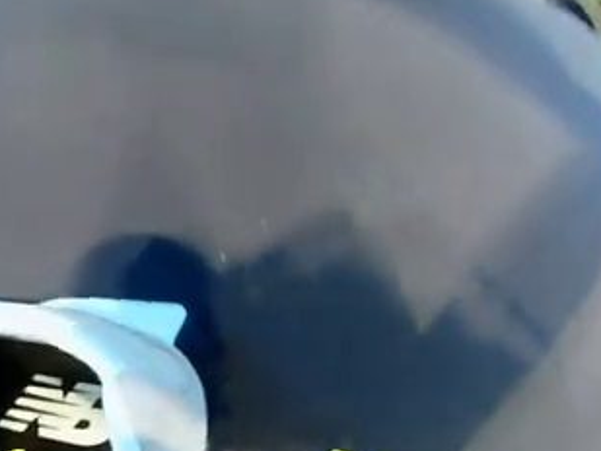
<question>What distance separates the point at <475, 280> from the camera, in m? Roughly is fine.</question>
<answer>0.26 meters.</answer>
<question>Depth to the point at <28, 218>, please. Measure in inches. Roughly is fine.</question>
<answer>7 inches.</answer>
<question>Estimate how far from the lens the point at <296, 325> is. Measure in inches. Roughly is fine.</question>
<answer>9 inches or so.</answer>
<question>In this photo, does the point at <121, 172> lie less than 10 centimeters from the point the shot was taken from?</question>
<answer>no</answer>
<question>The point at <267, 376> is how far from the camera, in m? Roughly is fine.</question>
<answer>Roughly 0.21 meters from the viewpoint.</answer>
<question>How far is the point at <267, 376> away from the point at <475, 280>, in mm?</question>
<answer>I'd say 153 millimeters.</answer>
